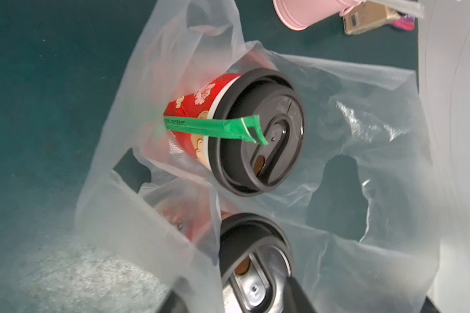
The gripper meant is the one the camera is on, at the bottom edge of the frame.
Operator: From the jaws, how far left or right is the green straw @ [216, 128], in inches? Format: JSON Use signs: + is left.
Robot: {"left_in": 0.5}
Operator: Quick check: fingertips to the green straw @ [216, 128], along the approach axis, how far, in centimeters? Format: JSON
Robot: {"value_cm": 9.2}
